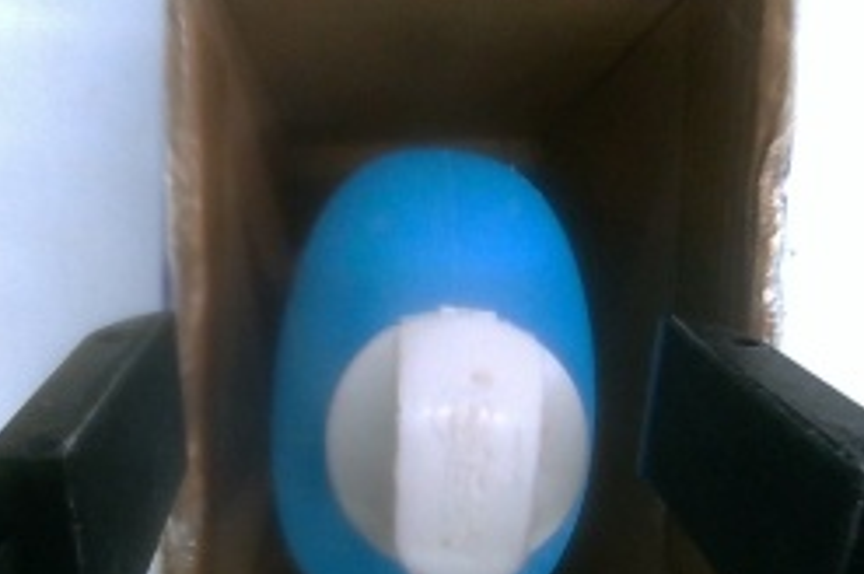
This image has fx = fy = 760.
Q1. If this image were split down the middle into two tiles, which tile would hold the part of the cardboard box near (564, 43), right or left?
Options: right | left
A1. right

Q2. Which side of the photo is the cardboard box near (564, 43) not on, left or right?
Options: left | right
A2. left

